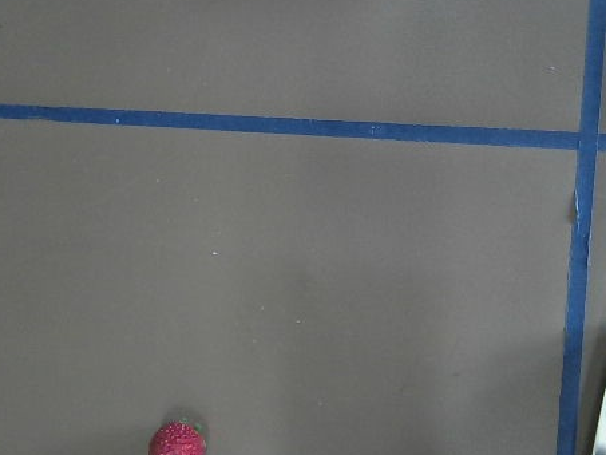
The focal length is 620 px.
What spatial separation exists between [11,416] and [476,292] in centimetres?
30.5

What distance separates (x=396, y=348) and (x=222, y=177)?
14.8 cm

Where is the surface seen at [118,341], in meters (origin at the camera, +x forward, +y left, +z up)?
(0.398, 0.115, -0.072)

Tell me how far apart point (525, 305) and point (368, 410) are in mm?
108

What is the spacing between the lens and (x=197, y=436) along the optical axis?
37.2 centimetres

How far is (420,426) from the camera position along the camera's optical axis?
35.1 centimetres

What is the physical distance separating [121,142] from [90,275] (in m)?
0.086

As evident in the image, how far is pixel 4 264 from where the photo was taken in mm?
419

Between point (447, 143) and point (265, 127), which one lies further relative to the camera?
point (265, 127)

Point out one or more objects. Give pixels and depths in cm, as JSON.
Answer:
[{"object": "strawberry", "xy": [177, 448], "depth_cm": 35.9}]

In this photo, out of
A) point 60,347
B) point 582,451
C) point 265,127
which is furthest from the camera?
point 60,347

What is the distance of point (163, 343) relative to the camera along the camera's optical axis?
1.282 feet

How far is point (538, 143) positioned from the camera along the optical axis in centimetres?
34.3

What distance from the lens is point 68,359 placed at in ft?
1.329

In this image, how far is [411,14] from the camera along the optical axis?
36.4 cm

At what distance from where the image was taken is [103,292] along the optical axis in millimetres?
402

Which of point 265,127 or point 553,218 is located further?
point 265,127

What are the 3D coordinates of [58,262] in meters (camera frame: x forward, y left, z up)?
(0.410, 0.156, -0.023)
